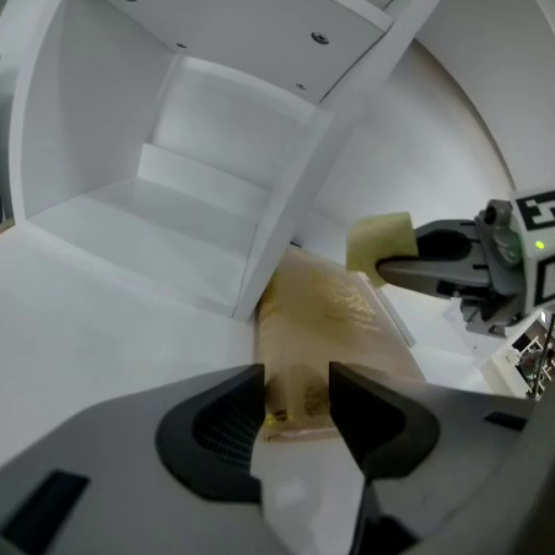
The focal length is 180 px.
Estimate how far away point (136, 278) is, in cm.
13.9
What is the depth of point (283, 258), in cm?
21.7
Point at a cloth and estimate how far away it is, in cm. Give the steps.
Position in the image: (378, 243)
Opposite edges: (346, 256), (417, 245)
Size in pixels = √((417 - 346)² + (256 - 245)²) = 72 px
True size ≈ 6.9 cm
Depth = focal length · true size / size in pixels = 180 · 6.9 / 72 = 17.2 cm
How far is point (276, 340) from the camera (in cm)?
12.6
